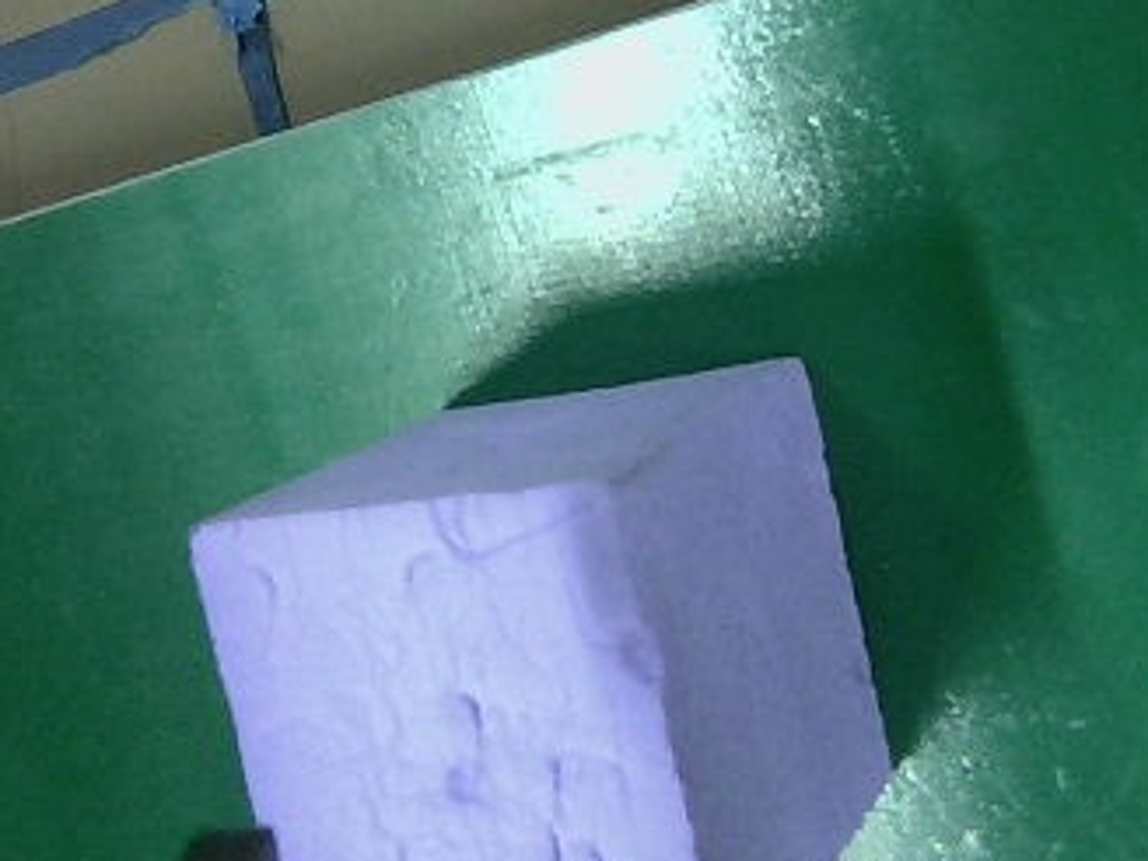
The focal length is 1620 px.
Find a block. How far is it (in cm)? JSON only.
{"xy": [547, 670], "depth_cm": 16.8}
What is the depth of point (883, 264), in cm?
20.9
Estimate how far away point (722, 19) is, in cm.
21.1
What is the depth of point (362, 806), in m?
0.180
